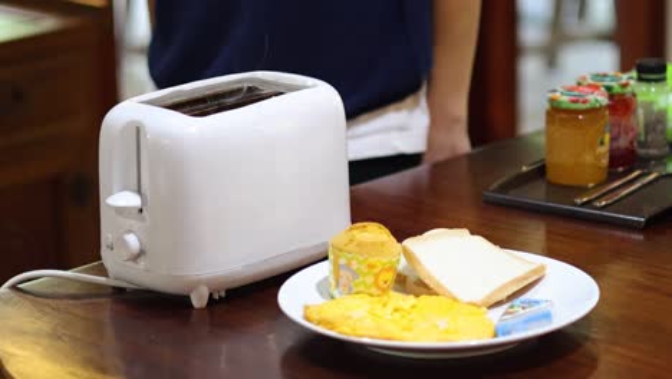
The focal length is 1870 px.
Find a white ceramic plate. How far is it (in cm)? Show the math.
Pixel: (550, 287)
Edges: (286, 313), (596, 302)
Size in the image = √((596 − 286)² + (313 − 302)²) = 310 px
True size ≈ 25.3 cm
Distance = focal length × true size ÷ size in the image = 1870 × 25.3 ÷ 310 = 152.6 cm
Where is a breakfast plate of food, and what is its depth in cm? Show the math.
Pixel: (435, 295)
Edges: (280, 289), (596, 297)
Size in the image = √((596 − 280)² + (297 − 289)²) = 316 px
True size ≈ 25.5 cm
Distance = focal length × true size ÷ size in the image = 1870 × 25.5 ÷ 316 = 150.9 cm
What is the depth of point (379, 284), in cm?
151.2
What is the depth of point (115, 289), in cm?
161.2
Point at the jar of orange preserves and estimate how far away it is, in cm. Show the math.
Pixel: (576, 135)
Edges: (576, 185), (579, 86)
Size in the image = √((579 − 576)² + (185 − 86)²) = 99 px
True size ≈ 9.9 cm
Distance = focal length × true size ÷ size in the image = 1870 × 9.9 ÷ 99 = 187.0 cm
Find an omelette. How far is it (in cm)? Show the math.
Pixel: (402, 317)
Edges: (303, 312), (493, 323)
Size in the image = √((493 − 303)² + (323 − 312)²) = 190 px
True size ≈ 14.6 cm
Distance = focal length × true size ÷ size in the image = 1870 × 14.6 ÷ 190 = 143.7 cm
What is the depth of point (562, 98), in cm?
185.1
